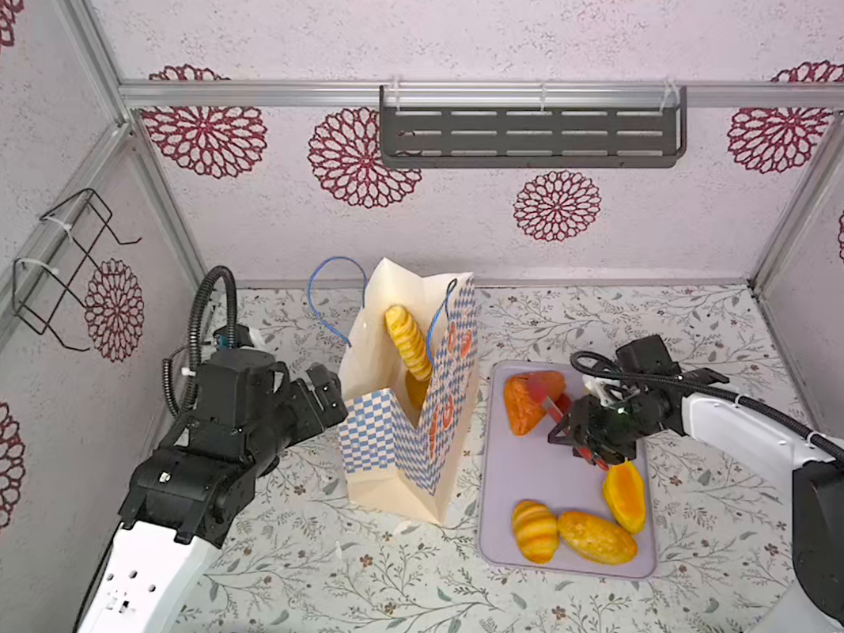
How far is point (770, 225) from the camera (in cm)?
118.4
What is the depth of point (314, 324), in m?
1.169
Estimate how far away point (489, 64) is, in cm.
93.0
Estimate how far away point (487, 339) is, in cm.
115.3
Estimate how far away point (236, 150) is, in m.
1.042
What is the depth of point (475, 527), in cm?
89.5
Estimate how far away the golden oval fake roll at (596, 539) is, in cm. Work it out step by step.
Real size: about 11.7 cm
Opposite edges: (557, 522), (634, 556)
Size in the image = sqrt((634 - 557)^2 + (556 - 522)^2) = 84 px
Focal length: about 590 px
Distance from the camera = focal length * real size / size in the image = 590 * 11.7 / 84 = 82.2 cm
